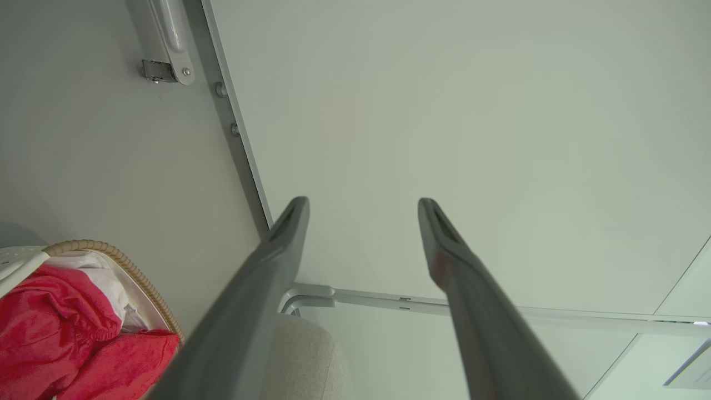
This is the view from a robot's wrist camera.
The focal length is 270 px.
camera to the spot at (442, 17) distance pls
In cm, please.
47.2cm.
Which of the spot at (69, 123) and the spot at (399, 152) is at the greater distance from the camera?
The spot at (399, 152).
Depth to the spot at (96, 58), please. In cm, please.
40.4cm.
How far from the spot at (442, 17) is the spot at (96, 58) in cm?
57.5cm.
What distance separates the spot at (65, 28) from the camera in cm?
35.9cm.
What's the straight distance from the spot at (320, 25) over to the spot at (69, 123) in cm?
43.8cm.
